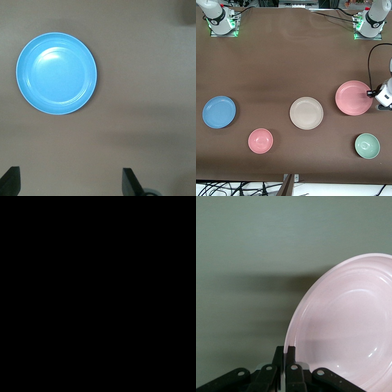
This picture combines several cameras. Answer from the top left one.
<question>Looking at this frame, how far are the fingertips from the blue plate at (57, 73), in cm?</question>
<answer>32.1 centimetres</answer>
